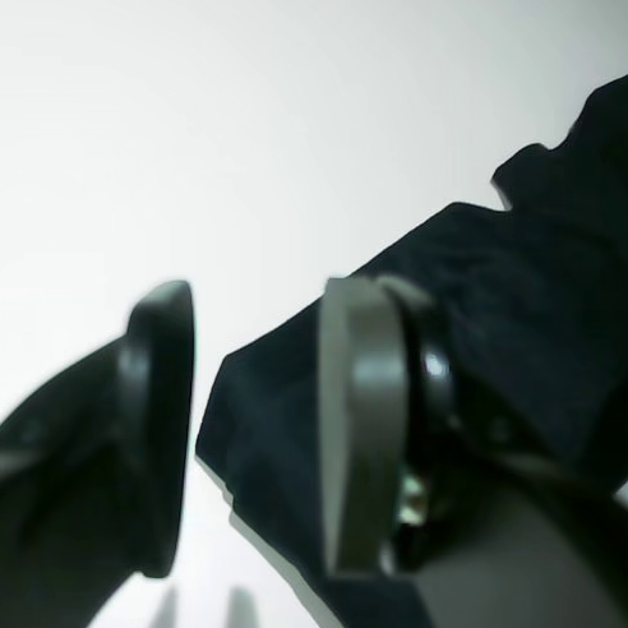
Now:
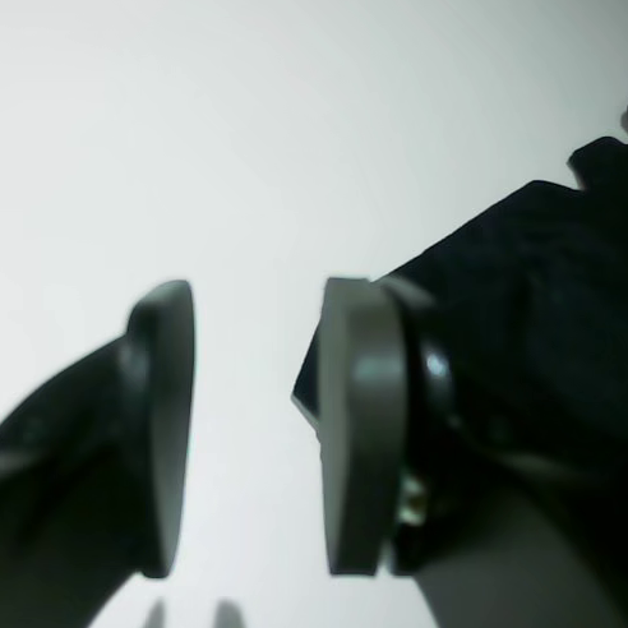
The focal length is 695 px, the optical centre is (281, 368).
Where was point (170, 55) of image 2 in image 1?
[83, 67]
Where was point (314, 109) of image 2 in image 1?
[239, 112]
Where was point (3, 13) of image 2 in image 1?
out of view
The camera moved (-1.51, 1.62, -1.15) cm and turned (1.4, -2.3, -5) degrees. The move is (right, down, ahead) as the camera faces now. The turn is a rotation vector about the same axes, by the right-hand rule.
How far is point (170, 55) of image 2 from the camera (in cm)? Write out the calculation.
Match in image 1: (83, 67)
Lens distortion: small
With the camera's turn undone = (83, 67) rotated by (-1.4, 2.3, 5) degrees = (140, 75)
Parallax in x = 140 - 170 = -30 px
Pixels from centre = 140 - 281 = -141 px
Depth = (focal length * move right - pixels from centre * move ahead) / parallax = (695 * (-1.51) - (-141) * (-1.15)) / (-30) = (-1049.45 - 162.15) / (-30) = -1211.6 / (-30) = 40.4 cm
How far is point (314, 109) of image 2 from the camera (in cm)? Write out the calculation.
Match in image 1: (239, 112)
Lens distortion: small
With the camera's turn undone = (239, 112) rotated by (-1.4, 2.3, 5) degrees = (289, 130)
Parallax in x = 289 - 314 = -25 px
Pixels from centre = 289 - 281 = 8 px
Depth = (focal length * move right - pixels from centre * move ahead) / parallax = (695 * (-1.51) - 8 * (-1.15)) / (-25) = (-1049.45 - (-9.2)) / (-25) = -1040.25 / (-25) = 41.6 cm
